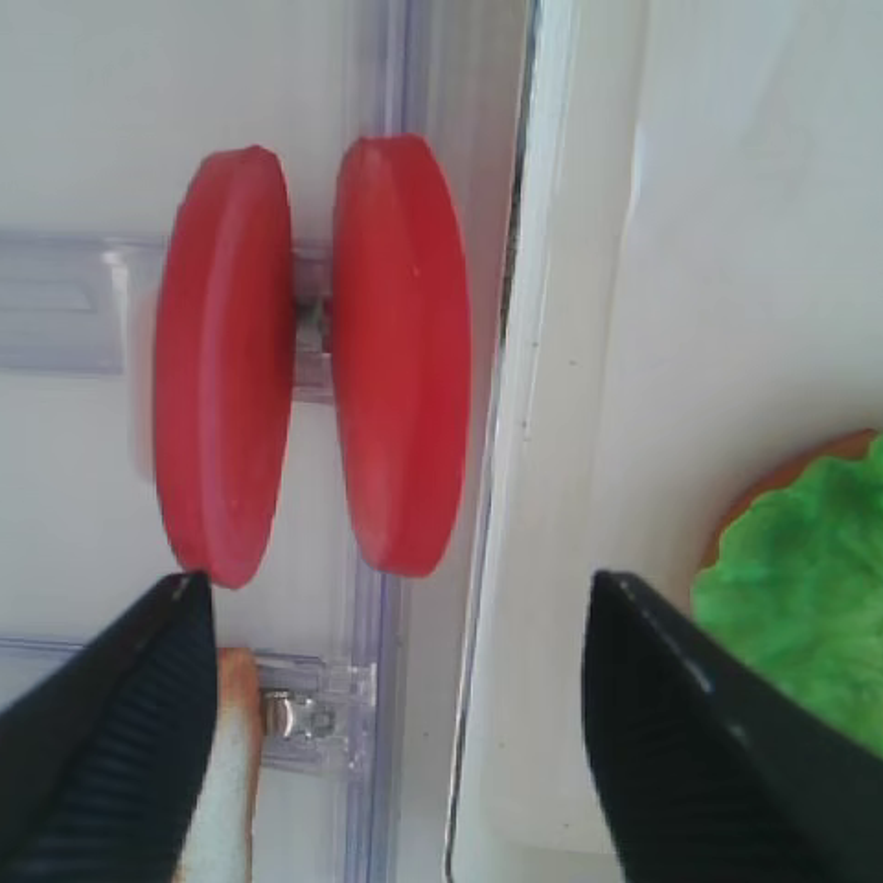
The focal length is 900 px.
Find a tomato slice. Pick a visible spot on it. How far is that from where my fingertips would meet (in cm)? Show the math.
Where the fingertips would meet: at (402, 609), depth ≈ 12.1 cm
Tomato slice: at (227, 298), depth ≈ 13.3 cm
Forward = object depth - fingertip depth = 13.3 - 12.1 = 1.2 cm
Right of the fingertips ≈ -2.6 cm
Down from the fingertips ≈ -4.3 cm
Distance = √(forward² + right² + down²) = √(1.2² + (-2.6)² + (-4.3)²) = 5.2 cm
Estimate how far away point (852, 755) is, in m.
0.076
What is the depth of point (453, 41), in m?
0.188
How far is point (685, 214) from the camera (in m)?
0.198
